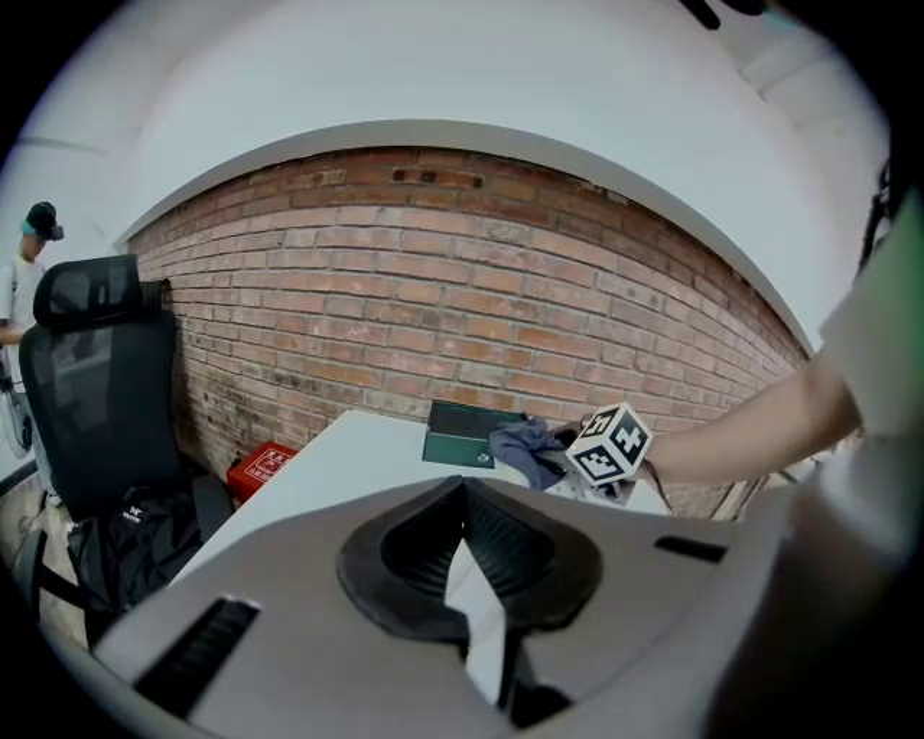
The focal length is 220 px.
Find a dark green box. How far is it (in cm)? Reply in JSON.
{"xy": [456, 429], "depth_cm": 44.8}
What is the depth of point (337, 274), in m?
0.491
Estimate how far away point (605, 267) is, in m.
0.468
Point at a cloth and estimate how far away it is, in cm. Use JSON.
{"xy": [514, 442], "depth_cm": 36.8}
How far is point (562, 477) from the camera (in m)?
0.325
